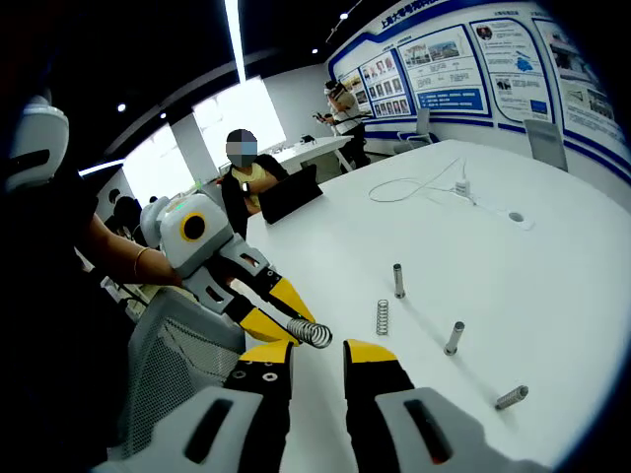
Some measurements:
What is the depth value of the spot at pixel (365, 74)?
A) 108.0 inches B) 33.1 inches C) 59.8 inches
A
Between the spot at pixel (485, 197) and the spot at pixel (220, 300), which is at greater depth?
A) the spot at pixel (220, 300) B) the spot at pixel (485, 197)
B
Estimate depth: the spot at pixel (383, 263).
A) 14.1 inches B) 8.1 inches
A
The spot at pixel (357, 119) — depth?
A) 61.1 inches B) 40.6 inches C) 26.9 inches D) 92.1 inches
D
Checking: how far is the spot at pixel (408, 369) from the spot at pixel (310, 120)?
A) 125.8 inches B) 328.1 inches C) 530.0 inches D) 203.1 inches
D
